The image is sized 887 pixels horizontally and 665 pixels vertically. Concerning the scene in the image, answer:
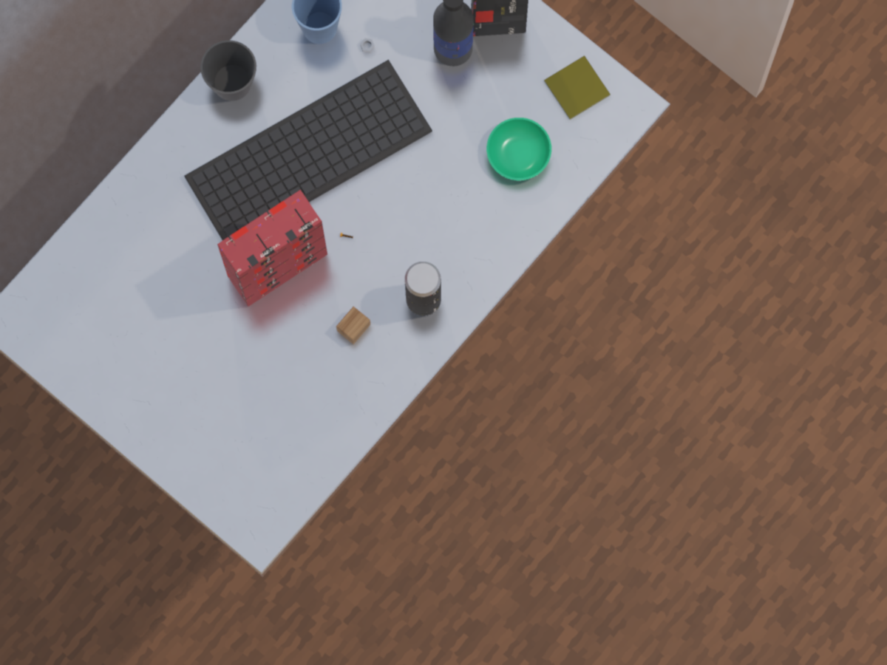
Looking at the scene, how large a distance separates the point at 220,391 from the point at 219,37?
0.961 m

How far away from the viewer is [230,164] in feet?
14.353

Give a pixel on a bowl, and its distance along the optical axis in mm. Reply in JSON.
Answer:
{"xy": [519, 148], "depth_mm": 4392}

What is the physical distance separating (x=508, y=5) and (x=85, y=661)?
4.653 feet

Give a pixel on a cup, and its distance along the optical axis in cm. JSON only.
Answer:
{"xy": [318, 18], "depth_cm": 443.7}

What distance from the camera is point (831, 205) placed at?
5119 millimetres

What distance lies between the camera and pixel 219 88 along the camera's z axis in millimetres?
4414

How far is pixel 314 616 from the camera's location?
4965mm

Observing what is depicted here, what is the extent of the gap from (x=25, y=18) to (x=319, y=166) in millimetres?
498

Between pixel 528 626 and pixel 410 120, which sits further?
pixel 528 626

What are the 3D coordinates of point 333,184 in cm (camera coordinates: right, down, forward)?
(-16.5, -22.3, 437.1)

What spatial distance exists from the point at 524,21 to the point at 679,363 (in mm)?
906

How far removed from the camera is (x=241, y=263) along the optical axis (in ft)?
13.627

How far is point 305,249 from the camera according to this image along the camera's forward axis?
4.252m

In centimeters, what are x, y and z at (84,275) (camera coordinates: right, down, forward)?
(-53.8, -8.5, 435.6)

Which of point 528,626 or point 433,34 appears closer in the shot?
point 433,34

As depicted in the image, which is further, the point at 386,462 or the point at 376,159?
the point at 386,462

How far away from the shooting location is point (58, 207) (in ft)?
16.308

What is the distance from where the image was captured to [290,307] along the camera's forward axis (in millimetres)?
4344
